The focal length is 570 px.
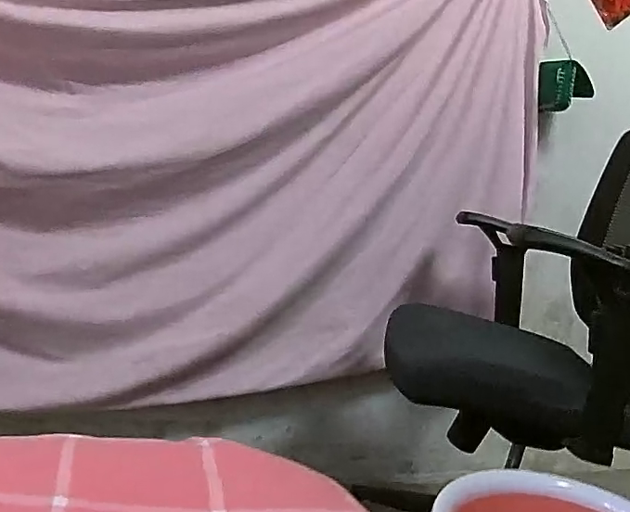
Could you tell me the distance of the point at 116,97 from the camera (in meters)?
1.022

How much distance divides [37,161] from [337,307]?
2.173 feet

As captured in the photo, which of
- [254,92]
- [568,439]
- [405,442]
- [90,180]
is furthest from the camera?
[405,442]

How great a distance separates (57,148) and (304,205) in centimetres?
49.0

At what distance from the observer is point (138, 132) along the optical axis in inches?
40.24

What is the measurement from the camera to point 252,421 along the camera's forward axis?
4.040 ft

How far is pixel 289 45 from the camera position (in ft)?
3.698

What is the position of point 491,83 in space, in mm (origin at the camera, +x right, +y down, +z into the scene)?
(419, -418, 1258)

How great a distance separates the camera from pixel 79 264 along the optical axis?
1003 mm

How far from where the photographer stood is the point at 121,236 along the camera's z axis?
1030 millimetres

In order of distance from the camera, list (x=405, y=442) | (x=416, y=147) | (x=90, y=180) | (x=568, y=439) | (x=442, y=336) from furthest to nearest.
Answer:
(x=405, y=442) > (x=416, y=147) > (x=90, y=180) > (x=442, y=336) > (x=568, y=439)

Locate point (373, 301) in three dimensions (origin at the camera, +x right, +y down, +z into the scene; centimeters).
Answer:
(12.5, 9.5, 121.7)

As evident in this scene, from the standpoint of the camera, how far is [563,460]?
5.154 feet

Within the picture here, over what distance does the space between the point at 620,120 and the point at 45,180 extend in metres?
1.503

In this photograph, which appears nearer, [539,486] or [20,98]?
[539,486]

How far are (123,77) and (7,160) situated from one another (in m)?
0.271

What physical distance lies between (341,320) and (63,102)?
71.1cm

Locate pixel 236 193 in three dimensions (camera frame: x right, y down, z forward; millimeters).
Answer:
(-149, -123, 1104)

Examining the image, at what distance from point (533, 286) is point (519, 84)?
0.505m

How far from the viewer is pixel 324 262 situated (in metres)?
1.162

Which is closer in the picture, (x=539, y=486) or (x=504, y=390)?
(x=539, y=486)

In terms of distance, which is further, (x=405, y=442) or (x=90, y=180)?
(x=405, y=442)

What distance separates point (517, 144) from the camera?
1275 millimetres
